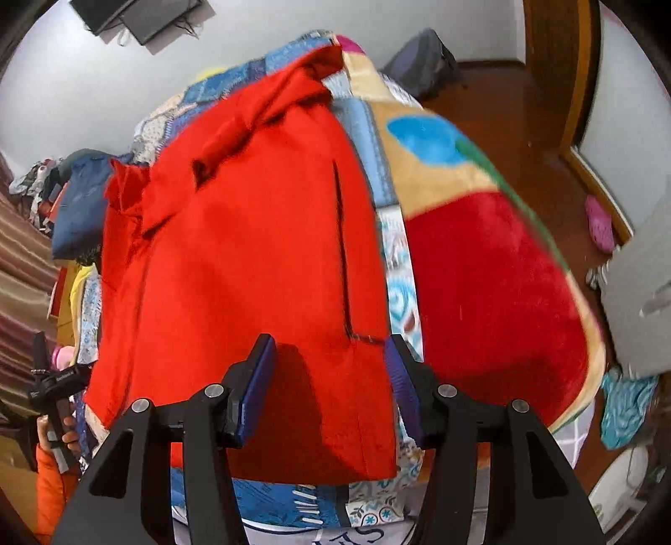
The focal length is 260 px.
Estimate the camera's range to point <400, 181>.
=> 182 millimeters
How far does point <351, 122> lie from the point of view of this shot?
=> 231 millimeters
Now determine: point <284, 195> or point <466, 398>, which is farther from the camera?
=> Point <284, 195>
